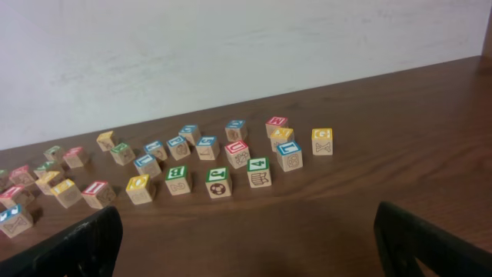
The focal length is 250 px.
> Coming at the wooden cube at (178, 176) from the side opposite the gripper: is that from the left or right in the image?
left
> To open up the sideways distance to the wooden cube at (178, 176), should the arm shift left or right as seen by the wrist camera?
right
